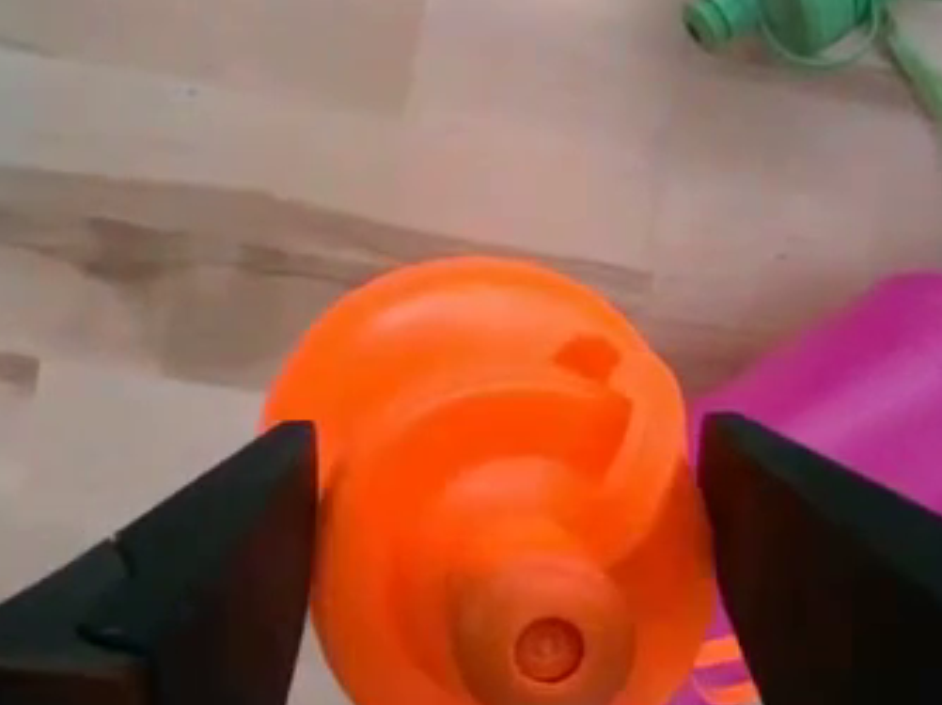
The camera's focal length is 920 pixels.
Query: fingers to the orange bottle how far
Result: 0.8in
